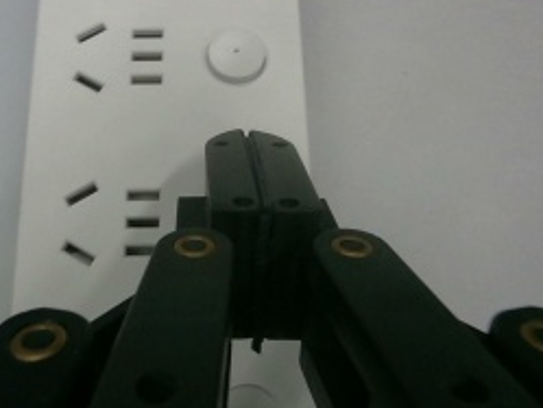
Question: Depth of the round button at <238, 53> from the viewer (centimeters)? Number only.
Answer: 11.8

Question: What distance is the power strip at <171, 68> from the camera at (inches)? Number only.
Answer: 4.7

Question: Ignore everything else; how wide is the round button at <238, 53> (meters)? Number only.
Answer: 0.014

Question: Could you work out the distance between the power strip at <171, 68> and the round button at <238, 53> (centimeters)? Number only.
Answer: 1.7

